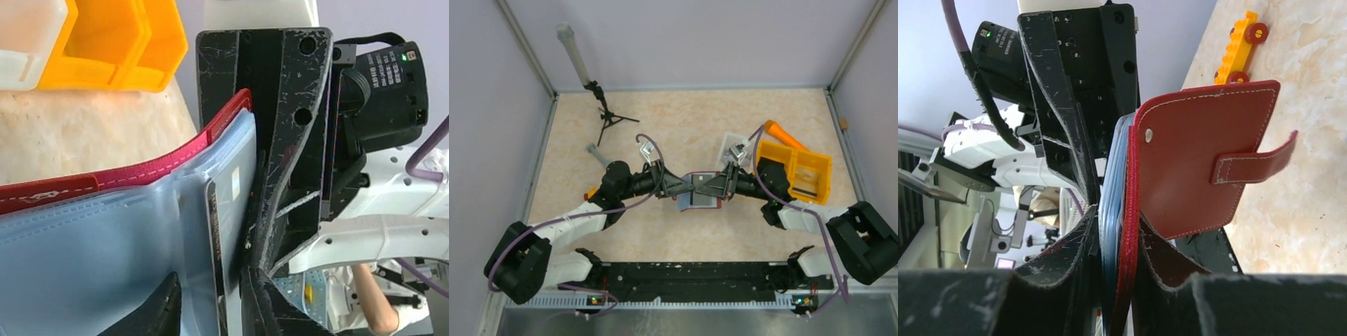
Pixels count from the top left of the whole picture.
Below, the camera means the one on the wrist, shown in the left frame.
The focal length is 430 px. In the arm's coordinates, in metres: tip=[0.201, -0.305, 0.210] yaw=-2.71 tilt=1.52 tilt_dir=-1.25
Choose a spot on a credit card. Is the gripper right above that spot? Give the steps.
Credit card: pixel (221, 233)
Where the gripper would land: (217, 278)
Offset right in the picture ≈ -0.010 m
Offset up in the picture ≈ 0.011 m
Picture right, in the arm's axes = (cos(yaw), sin(yaw)) = (cos(-2.71), sin(-2.71)) = (-0.908, -0.418)
Picture up, in the arm's axes = (-sin(yaw), cos(yaw)) = (0.418, -0.908)
Move = offset right × picture right + offset up × picture up = -0.010 × (-0.908, -0.418) + 0.011 × (0.418, -0.908) = (0.014, -0.006) m
New position = tip + move = (0.201, -0.305) + (0.014, -0.006) = (0.215, -0.311) m
Distance to move = √(0.014² + (-0.006)²) = 0.015 m
Lined up (within 0.02 m)? 0.015 < 0.02, so yes
